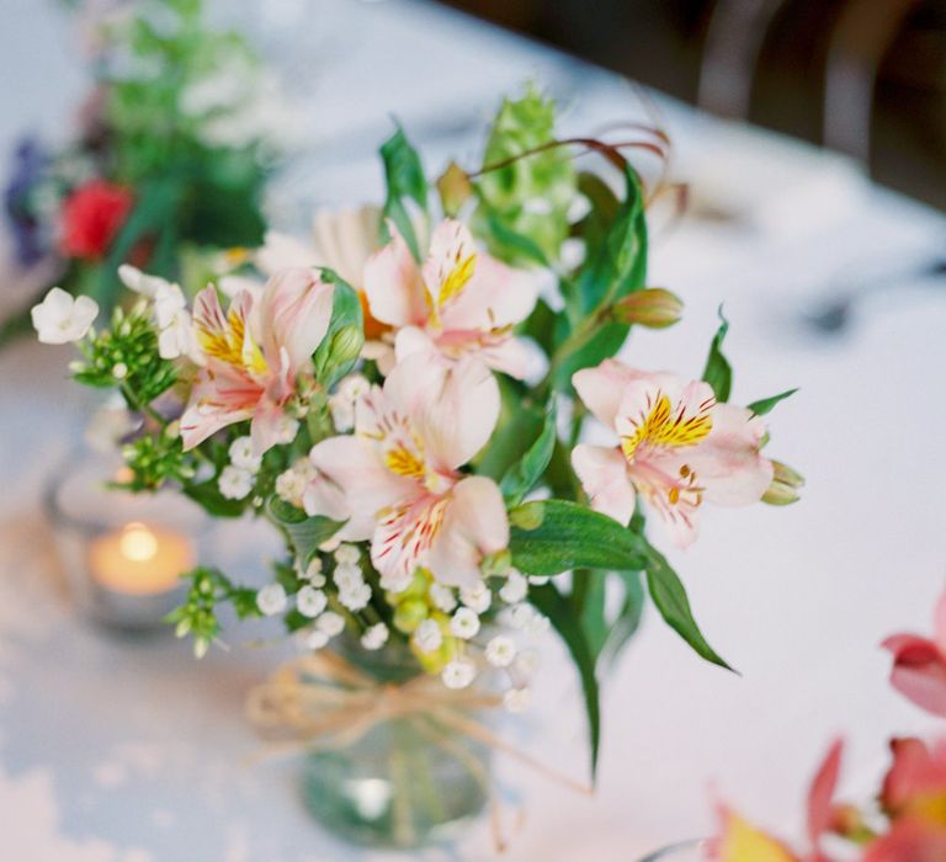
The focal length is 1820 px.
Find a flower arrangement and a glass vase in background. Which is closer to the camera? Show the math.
Flower arrangement: at (440, 414), depth ≈ 44.4 cm
Glass vase in background: at (398, 769), depth ≈ 56.5 cm
Comparison: 44.4 < 56.5
Closer to the camera: flower arrangement
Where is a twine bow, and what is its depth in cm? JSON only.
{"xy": [370, 703], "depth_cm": 55.9}
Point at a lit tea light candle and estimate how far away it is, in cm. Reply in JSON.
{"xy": [141, 559], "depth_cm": 63.0}
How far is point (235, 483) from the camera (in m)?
0.489
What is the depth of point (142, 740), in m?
0.603
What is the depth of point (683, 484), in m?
0.461
